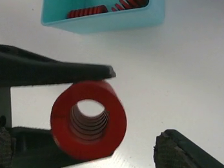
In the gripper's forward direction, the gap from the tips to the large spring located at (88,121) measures 21 millimeters.
